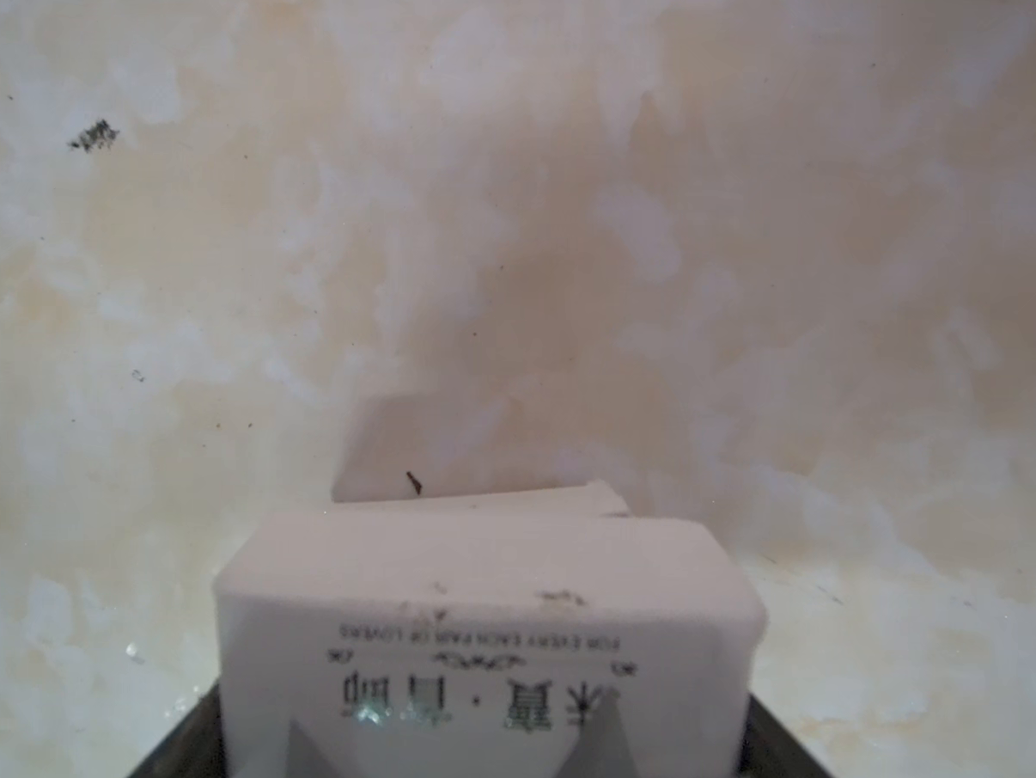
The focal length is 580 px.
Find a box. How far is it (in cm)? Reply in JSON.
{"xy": [435, 647], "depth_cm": 7.8}
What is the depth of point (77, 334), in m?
0.152
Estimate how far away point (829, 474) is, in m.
0.139
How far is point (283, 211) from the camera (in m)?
0.148
